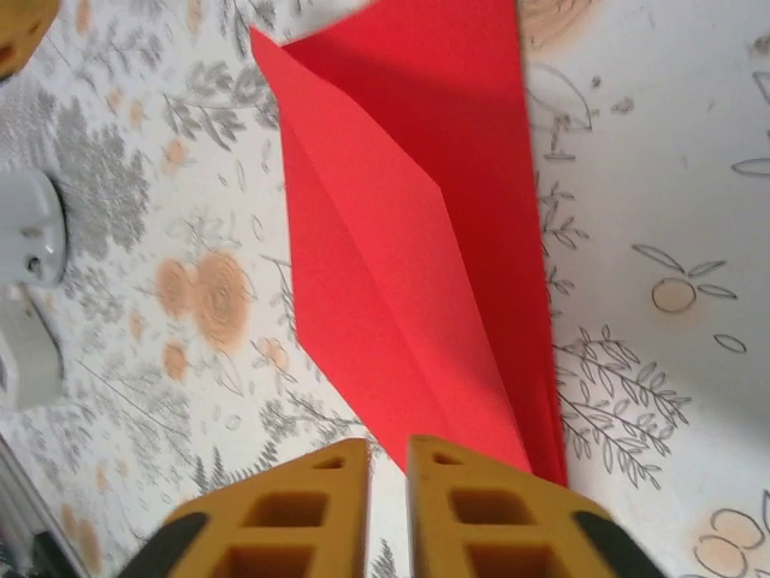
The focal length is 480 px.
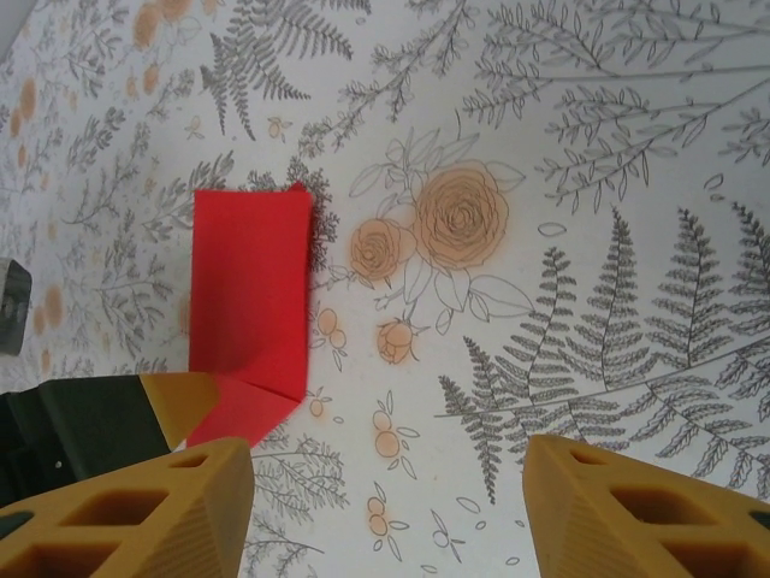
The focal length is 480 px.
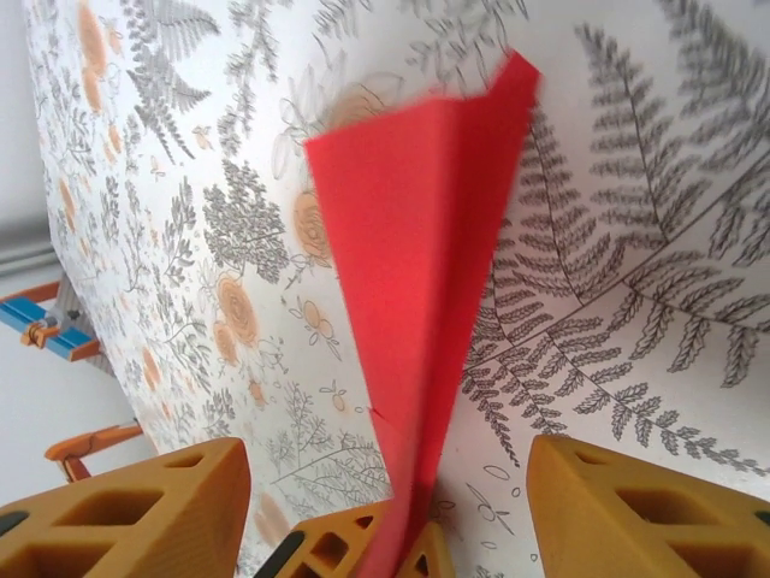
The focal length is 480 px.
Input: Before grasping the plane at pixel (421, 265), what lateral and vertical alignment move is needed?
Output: 0.9 cm to the right; 1.8 cm up
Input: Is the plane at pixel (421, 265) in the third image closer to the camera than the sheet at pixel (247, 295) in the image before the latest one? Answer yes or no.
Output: yes
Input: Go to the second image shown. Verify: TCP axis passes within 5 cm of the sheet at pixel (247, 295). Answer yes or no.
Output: no
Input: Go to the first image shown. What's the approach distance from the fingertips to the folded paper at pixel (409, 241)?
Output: around 5.5 cm
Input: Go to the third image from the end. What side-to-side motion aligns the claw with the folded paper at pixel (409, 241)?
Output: 0.6 cm to the right
